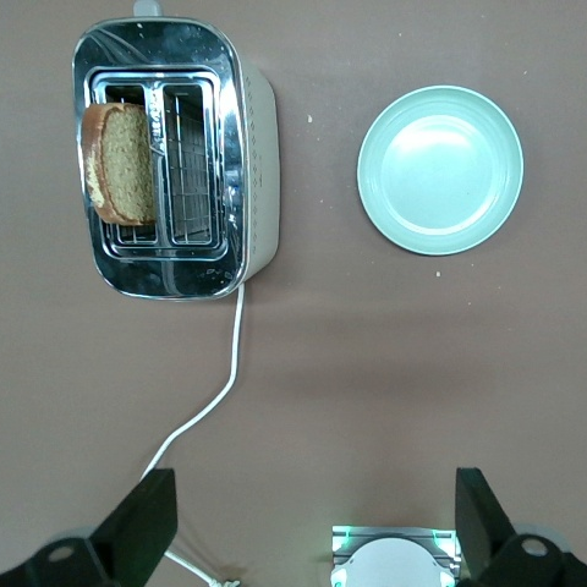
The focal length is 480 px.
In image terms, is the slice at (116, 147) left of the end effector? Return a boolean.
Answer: True
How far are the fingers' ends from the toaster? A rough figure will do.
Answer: I estimate 36 cm.
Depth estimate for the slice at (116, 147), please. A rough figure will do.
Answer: I'd say 40 cm.
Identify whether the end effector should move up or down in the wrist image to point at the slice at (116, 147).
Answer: Up, toward the slice at (116, 147).
